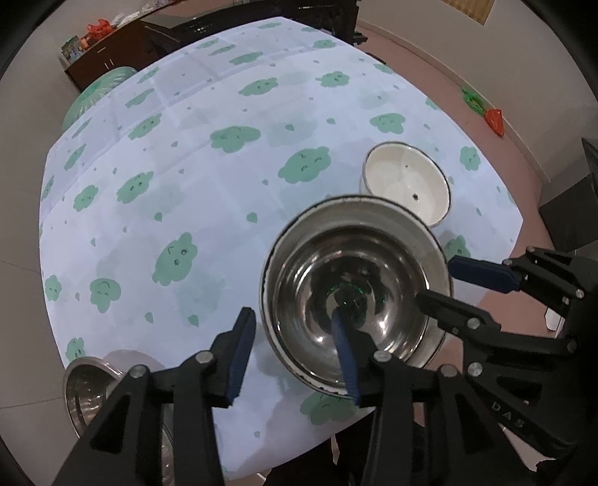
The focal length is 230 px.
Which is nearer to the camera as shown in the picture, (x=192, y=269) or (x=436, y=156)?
(x=192, y=269)

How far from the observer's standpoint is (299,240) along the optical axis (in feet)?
0.575

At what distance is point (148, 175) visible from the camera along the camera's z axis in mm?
254

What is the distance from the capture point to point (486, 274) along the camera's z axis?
0.110 meters

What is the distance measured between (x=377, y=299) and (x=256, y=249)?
0.420 feet

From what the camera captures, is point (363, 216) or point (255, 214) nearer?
point (363, 216)

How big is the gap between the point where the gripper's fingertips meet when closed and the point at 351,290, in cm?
8.0

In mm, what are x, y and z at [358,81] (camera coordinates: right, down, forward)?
(115, -302, 298)

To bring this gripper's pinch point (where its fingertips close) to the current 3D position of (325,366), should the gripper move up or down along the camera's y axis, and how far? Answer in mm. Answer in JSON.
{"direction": "down", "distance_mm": 52}

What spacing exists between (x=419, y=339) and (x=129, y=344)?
307 mm

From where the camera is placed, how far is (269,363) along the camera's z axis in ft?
0.672

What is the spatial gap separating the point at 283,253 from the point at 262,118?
0.717ft

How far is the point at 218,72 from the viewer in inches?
12.12

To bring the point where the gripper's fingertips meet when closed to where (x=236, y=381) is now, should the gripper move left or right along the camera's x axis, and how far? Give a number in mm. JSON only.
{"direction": "left", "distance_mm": 21}

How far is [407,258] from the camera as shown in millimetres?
178

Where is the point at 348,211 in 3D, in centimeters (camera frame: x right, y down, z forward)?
(4.5, -3.6, 17.9)

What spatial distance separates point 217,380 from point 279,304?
0.324 feet

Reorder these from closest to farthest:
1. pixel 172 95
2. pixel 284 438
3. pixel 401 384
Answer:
pixel 401 384, pixel 284 438, pixel 172 95

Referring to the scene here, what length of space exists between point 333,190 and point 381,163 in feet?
0.223

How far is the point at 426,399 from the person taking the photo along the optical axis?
0.061m

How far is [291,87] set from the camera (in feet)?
0.954

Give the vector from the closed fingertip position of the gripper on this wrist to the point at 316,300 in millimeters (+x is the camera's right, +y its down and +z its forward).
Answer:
(20, 2, 55)

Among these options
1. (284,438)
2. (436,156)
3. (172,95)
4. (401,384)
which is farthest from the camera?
(172,95)

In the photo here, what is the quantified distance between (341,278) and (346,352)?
0.104m

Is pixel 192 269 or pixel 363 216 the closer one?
pixel 363 216

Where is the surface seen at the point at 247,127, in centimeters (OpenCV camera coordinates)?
(-6.2, -17.5, 27.0)

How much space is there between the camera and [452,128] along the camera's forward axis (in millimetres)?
279
